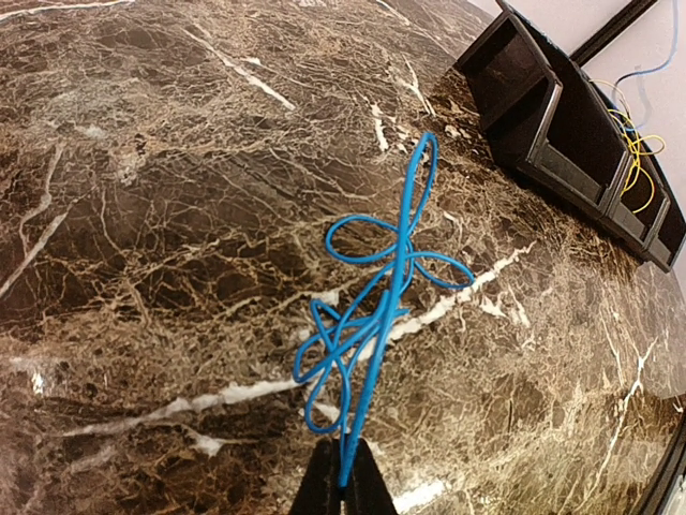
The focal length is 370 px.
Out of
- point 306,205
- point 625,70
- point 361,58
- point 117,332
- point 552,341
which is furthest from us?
point 625,70

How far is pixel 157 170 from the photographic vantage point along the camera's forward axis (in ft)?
0.433

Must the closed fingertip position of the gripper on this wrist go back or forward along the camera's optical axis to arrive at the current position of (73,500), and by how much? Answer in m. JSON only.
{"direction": "back", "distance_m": 0.018}

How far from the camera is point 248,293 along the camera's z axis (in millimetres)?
130

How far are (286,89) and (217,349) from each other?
140 mm

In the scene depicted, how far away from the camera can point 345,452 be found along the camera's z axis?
0.269 feet

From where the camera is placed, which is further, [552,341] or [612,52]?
[612,52]

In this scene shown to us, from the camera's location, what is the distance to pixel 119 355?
0.101 meters

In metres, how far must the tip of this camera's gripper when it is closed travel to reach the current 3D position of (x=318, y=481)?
0.023

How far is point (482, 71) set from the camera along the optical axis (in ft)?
0.918

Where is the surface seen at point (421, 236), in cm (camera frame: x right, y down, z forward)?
(4.4, -1.1, 18.2)

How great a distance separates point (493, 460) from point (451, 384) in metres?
0.046

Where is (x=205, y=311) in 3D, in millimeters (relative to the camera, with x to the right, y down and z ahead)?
(-44, 18, 120)

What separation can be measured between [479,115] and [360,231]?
0.192 meters

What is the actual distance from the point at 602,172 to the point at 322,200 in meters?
0.258

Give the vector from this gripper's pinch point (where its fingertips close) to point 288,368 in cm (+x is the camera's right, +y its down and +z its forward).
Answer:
(-1.8, -1.6, 3.3)

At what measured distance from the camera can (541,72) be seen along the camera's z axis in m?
0.202

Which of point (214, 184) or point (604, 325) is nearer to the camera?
point (214, 184)

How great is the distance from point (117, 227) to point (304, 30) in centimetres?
18.7

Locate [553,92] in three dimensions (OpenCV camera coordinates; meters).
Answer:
(0.143, -0.108, 0.193)

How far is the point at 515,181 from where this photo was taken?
0.843 ft

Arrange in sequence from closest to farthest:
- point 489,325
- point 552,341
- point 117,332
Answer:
point 117,332 < point 489,325 < point 552,341

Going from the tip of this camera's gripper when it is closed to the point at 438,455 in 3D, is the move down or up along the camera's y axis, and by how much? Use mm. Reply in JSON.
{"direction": "down", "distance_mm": 28}

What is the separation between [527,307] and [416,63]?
0.206 meters

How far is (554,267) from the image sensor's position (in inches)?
9.29

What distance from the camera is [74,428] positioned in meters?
0.084
